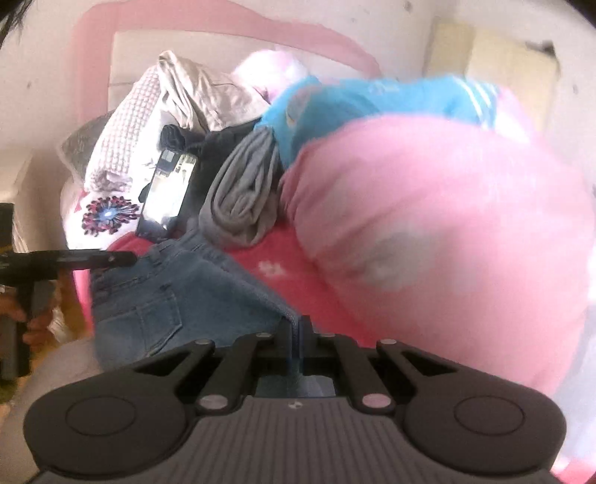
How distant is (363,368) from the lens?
0.228 feet

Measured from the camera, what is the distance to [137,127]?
0.453 m

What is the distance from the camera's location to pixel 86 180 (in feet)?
1.415

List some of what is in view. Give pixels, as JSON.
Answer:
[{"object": "blue denim jeans", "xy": [194, 287]}]

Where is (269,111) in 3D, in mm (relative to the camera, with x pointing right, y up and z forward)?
(-60, 321, 575)

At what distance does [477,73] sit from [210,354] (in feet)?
7.859

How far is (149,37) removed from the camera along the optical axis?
59.7 centimetres

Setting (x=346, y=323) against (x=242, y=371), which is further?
(x=346, y=323)

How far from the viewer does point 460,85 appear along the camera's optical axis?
0.305 m

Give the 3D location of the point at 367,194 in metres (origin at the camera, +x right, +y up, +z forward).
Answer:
(0.087, 0.068, 0.319)

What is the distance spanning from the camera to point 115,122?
0.425 metres

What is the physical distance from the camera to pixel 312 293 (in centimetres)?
39.6

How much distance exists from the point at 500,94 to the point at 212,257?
0.517 m

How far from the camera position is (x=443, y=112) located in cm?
30.9

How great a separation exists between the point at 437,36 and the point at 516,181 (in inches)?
92.15

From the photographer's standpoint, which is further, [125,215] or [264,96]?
[264,96]

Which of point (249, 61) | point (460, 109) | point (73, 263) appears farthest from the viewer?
point (249, 61)

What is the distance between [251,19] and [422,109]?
0.925 meters
